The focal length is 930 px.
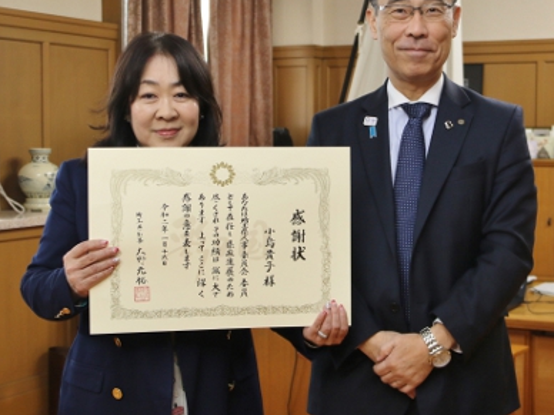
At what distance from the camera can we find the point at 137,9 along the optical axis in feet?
18.8

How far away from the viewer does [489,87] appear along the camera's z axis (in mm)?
6895

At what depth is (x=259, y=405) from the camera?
5.93 feet

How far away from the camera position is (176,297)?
1.68 m

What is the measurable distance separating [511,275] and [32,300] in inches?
34.3

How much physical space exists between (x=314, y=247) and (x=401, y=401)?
327mm

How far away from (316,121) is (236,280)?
0.38 m

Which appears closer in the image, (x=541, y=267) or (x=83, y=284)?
(x=83, y=284)

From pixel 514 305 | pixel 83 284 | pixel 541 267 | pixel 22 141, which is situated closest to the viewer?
pixel 83 284

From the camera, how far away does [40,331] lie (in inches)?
188

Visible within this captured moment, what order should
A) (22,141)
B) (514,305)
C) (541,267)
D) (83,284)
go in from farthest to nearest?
1. (541,267)
2. (22,141)
3. (514,305)
4. (83,284)

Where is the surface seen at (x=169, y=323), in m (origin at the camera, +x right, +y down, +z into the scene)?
(-0.19, 0.21, 1.67)

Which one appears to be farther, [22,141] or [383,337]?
[22,141]

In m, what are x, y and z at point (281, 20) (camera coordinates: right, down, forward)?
(0.04, -1.51, 7.54)

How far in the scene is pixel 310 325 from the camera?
1.67 metres

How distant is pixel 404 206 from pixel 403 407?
37 cm

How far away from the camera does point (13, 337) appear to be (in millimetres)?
4639

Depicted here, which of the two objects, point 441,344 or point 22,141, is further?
point 22,141

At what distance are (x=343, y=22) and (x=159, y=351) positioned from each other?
6.09 metres

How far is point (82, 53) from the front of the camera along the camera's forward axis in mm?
5519

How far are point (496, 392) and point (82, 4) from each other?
442 cm

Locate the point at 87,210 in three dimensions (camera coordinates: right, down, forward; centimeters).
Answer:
(-34, 1, 170)

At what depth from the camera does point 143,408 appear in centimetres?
169
